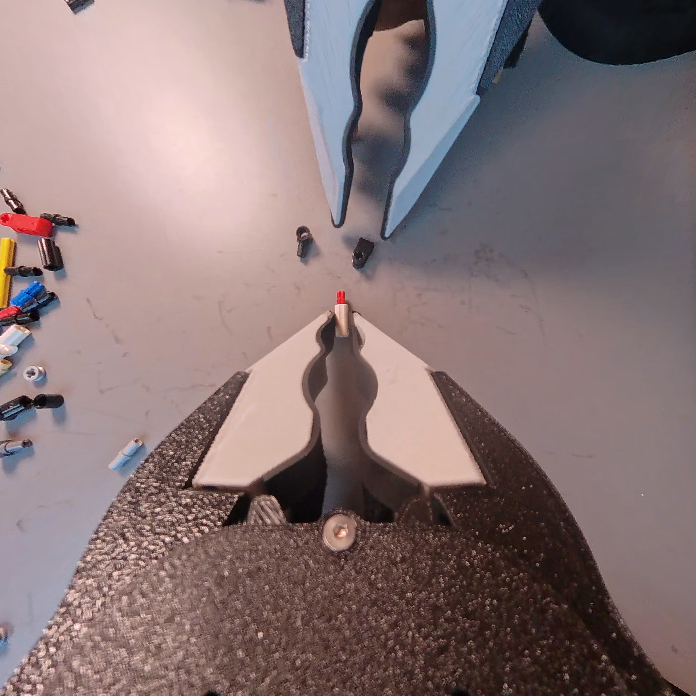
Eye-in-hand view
So how far away from us is the surface at (133, 21) in this picture? Around 18.9 centimetres.
So is the surface at (2, 543) further from the camera than 31 centimetres, would you say? No.
farther from camera: the surface at (169, 465) than the surface at (604, 303)? No.
From where this photo was taken, how far away is the surface at (622, 591)? Around 13.1 centimetres.
